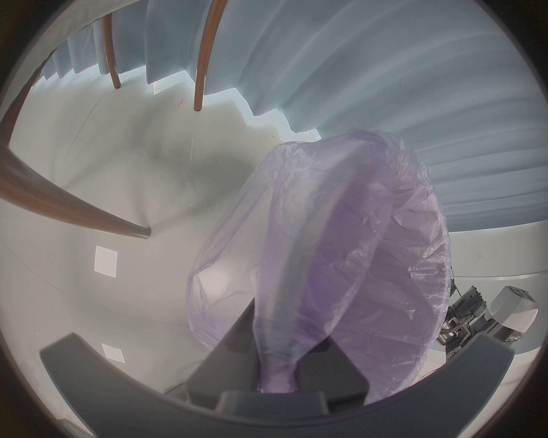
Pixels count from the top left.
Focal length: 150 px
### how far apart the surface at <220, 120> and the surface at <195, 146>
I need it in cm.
I'd say 13.4 cm.

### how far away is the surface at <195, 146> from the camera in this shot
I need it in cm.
Around 39.0 cm.

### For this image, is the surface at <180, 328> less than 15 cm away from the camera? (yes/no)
no

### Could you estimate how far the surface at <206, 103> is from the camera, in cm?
Close to 40.4 cm.

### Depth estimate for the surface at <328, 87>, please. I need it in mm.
Somewhere near 327 mm.

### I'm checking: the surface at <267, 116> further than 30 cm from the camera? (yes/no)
yes

